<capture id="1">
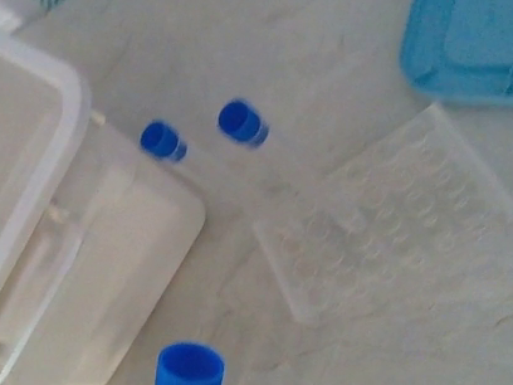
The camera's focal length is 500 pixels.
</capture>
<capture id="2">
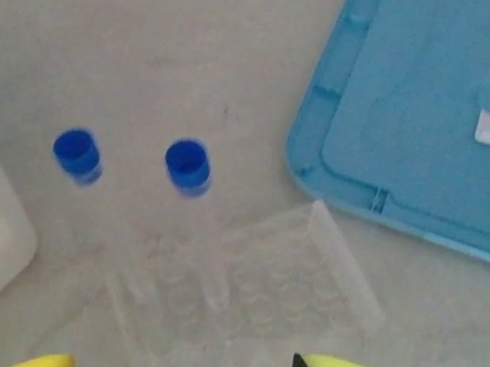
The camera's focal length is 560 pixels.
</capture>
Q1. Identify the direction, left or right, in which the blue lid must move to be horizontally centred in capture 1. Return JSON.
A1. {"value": "left"}

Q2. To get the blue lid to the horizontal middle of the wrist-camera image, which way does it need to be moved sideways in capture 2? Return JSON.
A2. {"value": "left"}

